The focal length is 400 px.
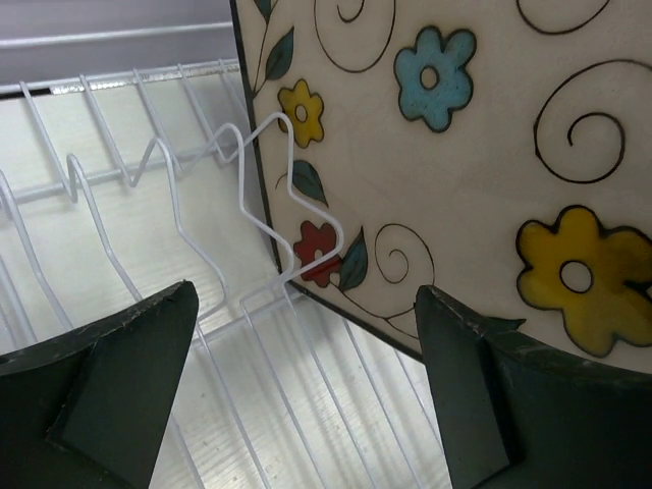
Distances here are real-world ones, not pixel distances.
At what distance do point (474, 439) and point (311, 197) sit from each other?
0.152 m

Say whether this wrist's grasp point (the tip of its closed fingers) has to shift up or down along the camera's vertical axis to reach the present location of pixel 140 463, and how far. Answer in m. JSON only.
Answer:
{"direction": "down", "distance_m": 0.041}

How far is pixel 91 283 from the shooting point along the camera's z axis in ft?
0.717

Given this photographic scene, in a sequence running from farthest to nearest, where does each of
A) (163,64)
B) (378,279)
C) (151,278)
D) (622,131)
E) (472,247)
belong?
1. (163,64)
2. (151,278)
3. (378,279)
4. (472,247)
5. (622,131)

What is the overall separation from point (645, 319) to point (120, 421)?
145mm

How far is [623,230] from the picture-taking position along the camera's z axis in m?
0.112

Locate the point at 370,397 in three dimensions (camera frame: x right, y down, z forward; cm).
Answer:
(3.7, 10.7, 28.6)

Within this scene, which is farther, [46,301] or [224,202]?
[224,202]

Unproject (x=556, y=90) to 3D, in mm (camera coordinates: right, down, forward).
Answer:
(69, -46, 114)

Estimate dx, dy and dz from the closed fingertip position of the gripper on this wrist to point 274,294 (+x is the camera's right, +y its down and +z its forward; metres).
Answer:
(-0.024, 0.014, 0.119)

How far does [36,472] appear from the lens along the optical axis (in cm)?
7.2

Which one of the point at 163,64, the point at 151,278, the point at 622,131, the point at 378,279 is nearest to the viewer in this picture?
the point at 622,131

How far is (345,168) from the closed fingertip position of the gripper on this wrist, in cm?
7.4

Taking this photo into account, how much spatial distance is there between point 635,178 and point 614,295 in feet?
0.118

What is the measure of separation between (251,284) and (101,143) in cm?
12.4

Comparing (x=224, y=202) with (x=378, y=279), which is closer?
(x=378, y=279)

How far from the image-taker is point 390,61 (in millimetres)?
155

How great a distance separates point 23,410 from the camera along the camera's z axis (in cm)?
6.5

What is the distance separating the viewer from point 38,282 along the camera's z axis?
8.16 inches

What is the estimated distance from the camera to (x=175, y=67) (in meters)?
0.265

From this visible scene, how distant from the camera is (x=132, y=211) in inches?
9.32

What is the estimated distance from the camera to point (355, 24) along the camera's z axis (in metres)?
0.161

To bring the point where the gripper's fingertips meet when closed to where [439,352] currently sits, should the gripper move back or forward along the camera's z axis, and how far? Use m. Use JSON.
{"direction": "back", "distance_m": 0.030}

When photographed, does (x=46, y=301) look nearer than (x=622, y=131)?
No

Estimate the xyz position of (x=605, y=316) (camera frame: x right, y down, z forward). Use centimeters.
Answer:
(9.0, 2.1, 12.4)

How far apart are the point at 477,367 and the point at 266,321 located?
0.185 meters

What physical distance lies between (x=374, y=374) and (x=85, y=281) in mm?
199
